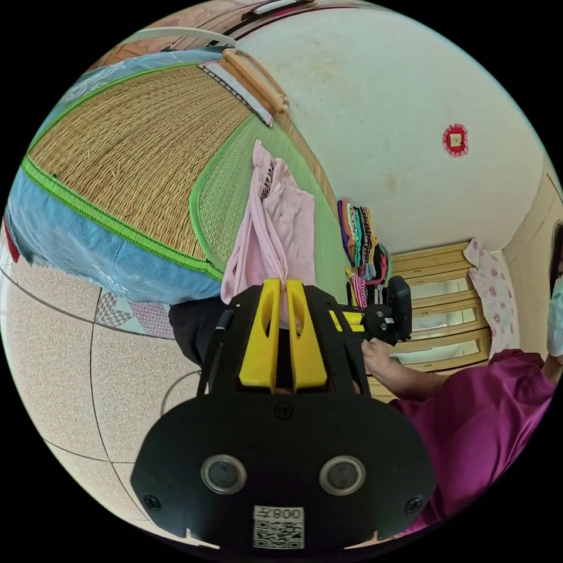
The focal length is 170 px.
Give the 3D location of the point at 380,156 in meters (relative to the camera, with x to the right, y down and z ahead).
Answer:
(0.804, -1.050, 0.955)

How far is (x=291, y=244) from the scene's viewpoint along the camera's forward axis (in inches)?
18.91

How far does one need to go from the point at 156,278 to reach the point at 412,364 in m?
2.677

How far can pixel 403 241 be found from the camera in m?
1.991

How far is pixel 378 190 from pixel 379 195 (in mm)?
66

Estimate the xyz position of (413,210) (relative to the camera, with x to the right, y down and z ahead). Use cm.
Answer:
(149.8, -85.9, 141.1)

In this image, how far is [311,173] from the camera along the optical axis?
0.900 metres

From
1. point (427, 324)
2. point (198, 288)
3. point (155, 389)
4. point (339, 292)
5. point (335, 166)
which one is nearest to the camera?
point (198, 288)

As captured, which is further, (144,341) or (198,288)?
(144,341)

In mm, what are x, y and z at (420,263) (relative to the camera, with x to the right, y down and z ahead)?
(2098, -342, 1971)

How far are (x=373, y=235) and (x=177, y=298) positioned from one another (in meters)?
1.443

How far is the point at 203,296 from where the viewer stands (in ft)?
0.990

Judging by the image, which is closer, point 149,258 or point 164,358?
point 149,258

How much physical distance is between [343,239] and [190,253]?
1360 millimetres

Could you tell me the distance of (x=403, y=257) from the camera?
2.173m

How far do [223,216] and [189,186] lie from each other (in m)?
0.087

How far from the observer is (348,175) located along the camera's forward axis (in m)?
1.216

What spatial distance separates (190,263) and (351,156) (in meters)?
1.468

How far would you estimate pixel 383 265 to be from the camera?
71.28 inches

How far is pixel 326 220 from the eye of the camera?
0.998 metres

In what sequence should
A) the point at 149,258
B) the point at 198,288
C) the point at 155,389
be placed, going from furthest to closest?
the point at 155,389 > the point at 198,288 > the point at 149,258

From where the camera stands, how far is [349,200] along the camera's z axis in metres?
1.499

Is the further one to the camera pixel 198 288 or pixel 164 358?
pixel 164 358
